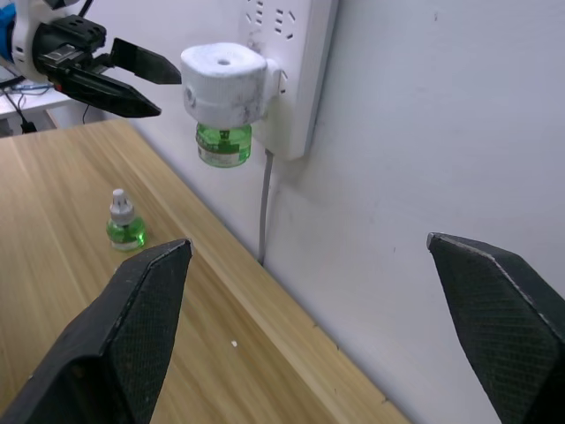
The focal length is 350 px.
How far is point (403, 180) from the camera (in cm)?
25.5
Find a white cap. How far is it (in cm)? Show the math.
Location: (122, 212)
Opposite edges: (109, 208), (132, 206)
Apparent size = √((132 − 109)² + (208 − 206)²) = 23 px
Real size ≈ 2.6 cm
Depth = focal length × real size ÷ apparent size = 350 × 2.6 ÷ 23 = 39.6 cm
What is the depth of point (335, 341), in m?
0.392
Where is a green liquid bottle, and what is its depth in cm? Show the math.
Location: (222, 147)
Opposite edges: (198, 145), (249, 147)
Apparent size = √((249 − 198)² + (147 − 145)²) = 51 px
Real size ≈ 4.2 cm
Depth = focal length × real size ÷ apparent size = 350 × 4.2 ÷ 51 = 28.8 cm
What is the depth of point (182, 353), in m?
0.330
